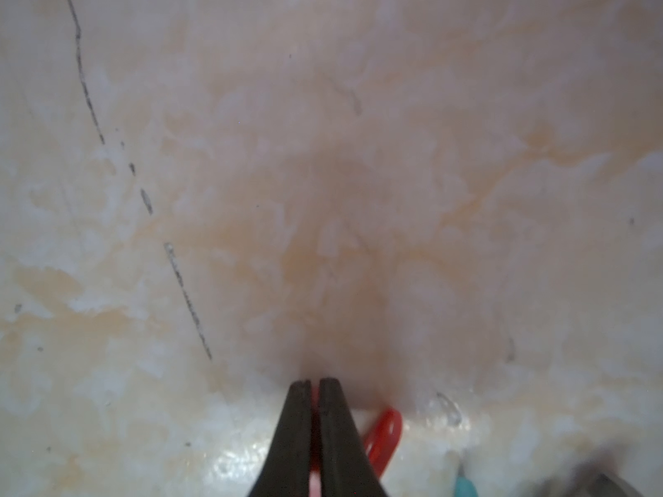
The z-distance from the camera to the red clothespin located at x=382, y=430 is 99 mm.
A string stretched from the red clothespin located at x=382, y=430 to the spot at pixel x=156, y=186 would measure 114 mm.
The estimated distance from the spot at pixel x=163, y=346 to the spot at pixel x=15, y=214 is 75 mm.
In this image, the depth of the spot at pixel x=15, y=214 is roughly 98 mm.
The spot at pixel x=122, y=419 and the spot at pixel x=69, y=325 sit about 40 mm from each other.
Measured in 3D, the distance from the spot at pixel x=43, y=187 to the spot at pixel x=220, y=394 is 99 mm.
